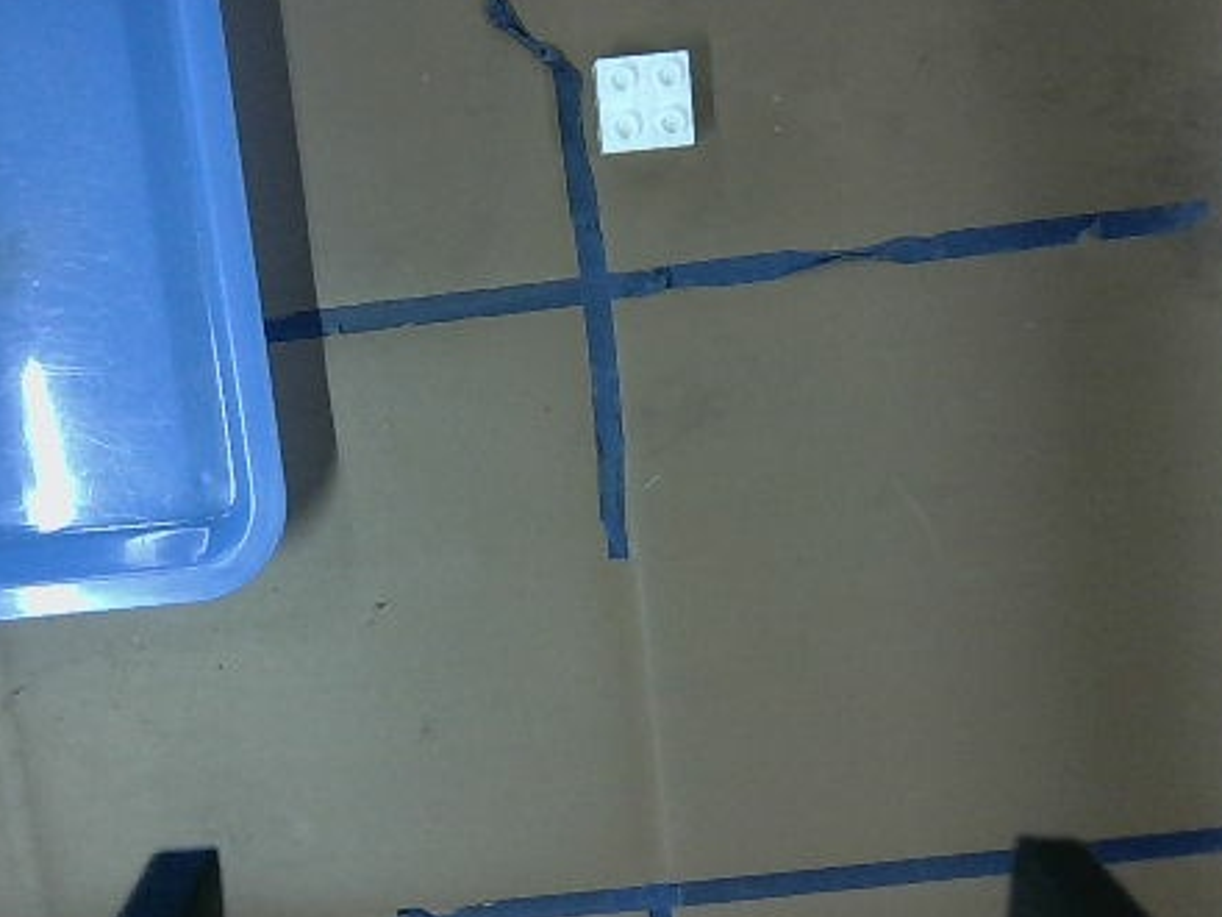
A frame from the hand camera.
Prompt: Could you tell me the width of the white block? Roughly is fine.
Response: 3 cm

Prompt: How far does the white block lie from the point of view of this shot? Roughly is fine.
Response: 44 cm

